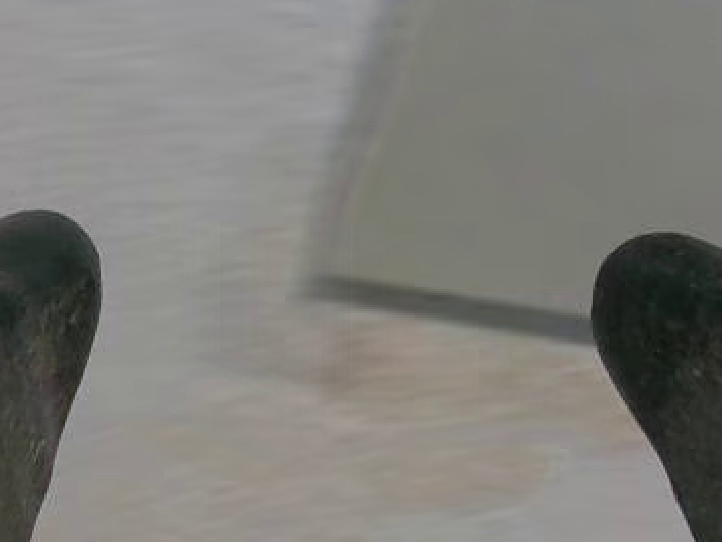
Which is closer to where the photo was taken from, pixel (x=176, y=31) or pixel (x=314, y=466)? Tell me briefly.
Pixel (x=176, y=31) is nearer the lens.
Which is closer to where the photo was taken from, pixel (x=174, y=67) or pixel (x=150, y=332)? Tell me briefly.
Pixel (x=174, y=67) is nearer the lens.
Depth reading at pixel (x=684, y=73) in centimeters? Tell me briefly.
Estimated at 14 cm.
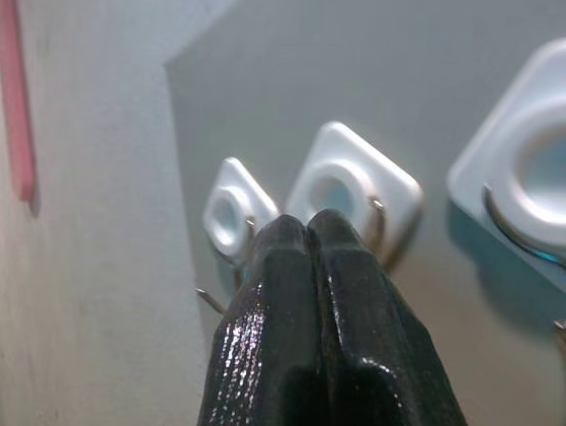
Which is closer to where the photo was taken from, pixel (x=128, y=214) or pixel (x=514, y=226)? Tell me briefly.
Pixel (x=514, y=226) is nearer the lens.
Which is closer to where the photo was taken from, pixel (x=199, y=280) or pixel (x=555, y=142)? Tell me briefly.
Pixel (x=555, y=142) is nearer the lens.
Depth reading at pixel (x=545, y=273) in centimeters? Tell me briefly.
Estimated at 9 cm.
